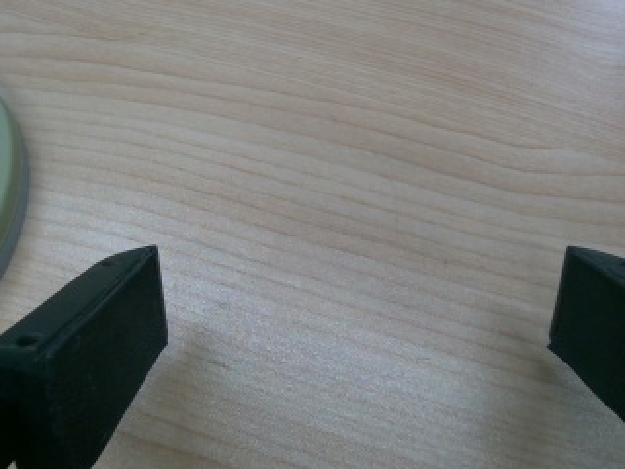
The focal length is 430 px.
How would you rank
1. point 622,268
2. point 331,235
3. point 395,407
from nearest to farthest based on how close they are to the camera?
point 622,268, point 395,407, point 331,235

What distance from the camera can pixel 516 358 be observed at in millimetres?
99

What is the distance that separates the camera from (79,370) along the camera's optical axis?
0.059m

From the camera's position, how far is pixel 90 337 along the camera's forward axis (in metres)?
0.061

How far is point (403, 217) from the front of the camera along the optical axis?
4.67 inches

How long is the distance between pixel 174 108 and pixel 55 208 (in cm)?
4.8

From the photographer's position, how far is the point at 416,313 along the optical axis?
105 mm

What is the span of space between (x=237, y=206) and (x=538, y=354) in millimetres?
86

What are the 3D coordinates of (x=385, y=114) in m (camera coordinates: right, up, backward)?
(0.024, 0.039, -0.139)

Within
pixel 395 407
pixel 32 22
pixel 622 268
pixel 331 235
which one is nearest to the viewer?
pixel 622 268

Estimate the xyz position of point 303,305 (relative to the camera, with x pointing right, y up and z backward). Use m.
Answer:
(-0.002, -0.018, -0.107)

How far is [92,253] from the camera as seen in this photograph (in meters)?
0.116

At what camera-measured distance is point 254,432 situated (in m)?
0.093

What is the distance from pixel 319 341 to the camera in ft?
0.336

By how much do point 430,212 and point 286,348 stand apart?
0.180 feet

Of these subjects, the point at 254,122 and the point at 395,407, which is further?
the point at 254,122

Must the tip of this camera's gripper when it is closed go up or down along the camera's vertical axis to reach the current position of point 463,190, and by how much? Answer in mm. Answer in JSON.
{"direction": "up", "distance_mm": 19}

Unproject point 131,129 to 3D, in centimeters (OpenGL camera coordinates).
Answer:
(-5.8, 3.4, -13.7)

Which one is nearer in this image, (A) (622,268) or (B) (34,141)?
(A) (622,268)

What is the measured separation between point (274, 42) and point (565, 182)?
11.1 cm

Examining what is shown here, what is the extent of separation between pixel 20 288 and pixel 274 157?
7.7 centimetres

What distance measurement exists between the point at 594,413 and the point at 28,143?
17.3 cm

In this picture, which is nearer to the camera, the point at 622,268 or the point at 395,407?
the point at 622,268

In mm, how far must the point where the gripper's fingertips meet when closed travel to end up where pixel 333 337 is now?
22

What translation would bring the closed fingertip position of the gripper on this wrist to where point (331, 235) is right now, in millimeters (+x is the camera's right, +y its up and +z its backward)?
(-6, 6, -4)

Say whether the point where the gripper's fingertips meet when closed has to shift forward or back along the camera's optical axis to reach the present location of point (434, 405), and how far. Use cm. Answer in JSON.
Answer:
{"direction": "back", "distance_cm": 1.8}

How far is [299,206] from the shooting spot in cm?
12.1
